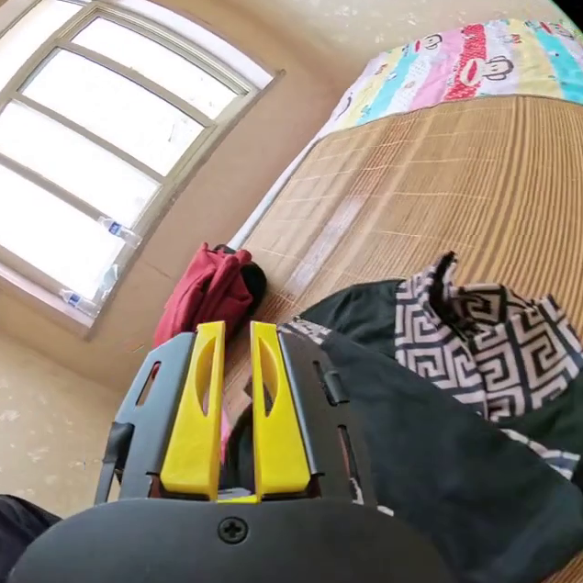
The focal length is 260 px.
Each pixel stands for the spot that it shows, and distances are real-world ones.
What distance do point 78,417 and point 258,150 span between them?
174.3 cm

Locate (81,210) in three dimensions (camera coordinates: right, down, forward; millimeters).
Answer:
(-1165, -527, 1135)

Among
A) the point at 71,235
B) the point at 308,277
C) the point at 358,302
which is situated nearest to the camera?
the point at 358,302

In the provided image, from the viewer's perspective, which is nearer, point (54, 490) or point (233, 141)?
point (54, 490)

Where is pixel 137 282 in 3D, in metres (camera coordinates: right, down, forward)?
(-0.836, -0.074, 1.251)

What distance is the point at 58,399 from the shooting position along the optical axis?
865 mm

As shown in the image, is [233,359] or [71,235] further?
[71,235]

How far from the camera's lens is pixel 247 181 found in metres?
1.378

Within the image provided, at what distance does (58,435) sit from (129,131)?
1.696m

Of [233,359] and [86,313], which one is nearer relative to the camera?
[233,359]

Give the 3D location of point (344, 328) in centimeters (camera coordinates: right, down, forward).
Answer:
(8.1, 5.3, 38.5)

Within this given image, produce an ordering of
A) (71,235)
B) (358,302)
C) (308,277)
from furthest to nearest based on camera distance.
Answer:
(71,235), (308,277), (358,302)

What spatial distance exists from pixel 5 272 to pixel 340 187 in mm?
1742

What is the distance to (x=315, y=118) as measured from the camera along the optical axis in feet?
4.716

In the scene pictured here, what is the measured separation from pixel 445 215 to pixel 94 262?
1.628 meters

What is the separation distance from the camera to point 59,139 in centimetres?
98.0

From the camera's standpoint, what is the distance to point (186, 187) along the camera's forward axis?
126.2 centimetres

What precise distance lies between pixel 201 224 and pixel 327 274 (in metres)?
1.045

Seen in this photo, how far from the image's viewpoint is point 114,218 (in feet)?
4.033

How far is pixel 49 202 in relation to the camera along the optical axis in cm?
103.1

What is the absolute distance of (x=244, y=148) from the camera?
4.374 ft

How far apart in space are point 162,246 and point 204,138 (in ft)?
2.340

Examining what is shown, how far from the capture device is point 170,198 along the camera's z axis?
49.41 inches
